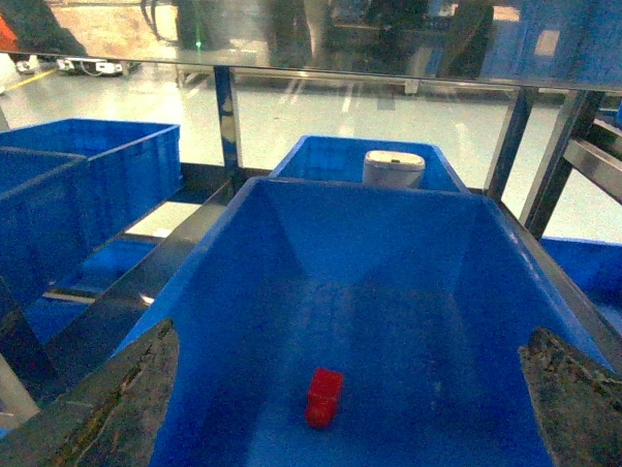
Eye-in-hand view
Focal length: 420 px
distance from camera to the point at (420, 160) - 35.7 in
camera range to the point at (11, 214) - 21.2 in
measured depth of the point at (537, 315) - 15.1 in
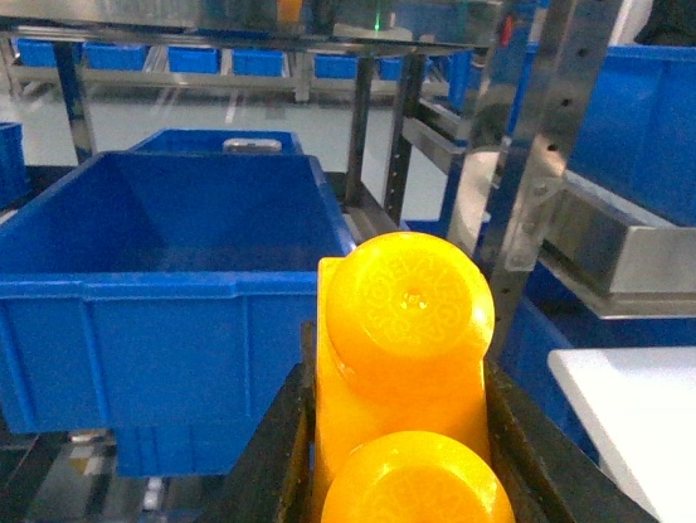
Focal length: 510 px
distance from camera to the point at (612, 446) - 19.3 in
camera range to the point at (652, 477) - 18.2 in
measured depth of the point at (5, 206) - 44.4 in
